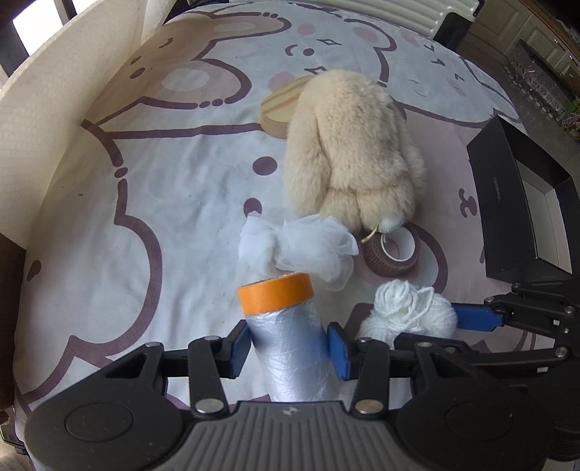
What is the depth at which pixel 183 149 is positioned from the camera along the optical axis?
22.9cm

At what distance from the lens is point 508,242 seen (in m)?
0.197

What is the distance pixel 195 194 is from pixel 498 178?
30.3 cm

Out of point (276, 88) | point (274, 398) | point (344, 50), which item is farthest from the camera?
point (344, 50)

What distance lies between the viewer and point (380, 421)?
5.4cm

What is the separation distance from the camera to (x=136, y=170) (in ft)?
0.727

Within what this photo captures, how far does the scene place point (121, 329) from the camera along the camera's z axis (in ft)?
0.607

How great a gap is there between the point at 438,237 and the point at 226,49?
0.359 metres

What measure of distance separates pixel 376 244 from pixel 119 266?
0.209 metres

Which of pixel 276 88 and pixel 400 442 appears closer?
pixel 400 442

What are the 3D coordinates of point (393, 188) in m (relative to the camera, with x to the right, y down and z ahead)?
(0.071, -0.052, 0.171)

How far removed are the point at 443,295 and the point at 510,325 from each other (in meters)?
0.085

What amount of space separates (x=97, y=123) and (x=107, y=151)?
0.222 ft

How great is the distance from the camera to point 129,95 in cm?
25.1

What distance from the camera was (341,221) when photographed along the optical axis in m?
0.189

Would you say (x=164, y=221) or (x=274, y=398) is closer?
(x=274, y=398)

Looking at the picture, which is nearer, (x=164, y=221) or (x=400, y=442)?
(x=400, y=442)

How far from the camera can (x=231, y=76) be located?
0.262 m

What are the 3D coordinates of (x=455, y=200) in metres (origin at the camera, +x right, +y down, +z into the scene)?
(0.178, -0.070, 0.246)

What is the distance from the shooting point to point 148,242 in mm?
204

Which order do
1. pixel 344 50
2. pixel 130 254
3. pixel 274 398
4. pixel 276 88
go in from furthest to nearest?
pixel 344 50 > pixel 276 88 > pixel 130 254 > pixel 274 398

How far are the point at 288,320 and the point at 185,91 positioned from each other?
285mm

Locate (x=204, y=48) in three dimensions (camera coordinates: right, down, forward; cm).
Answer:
(-12.1, -31.0, 28.0)
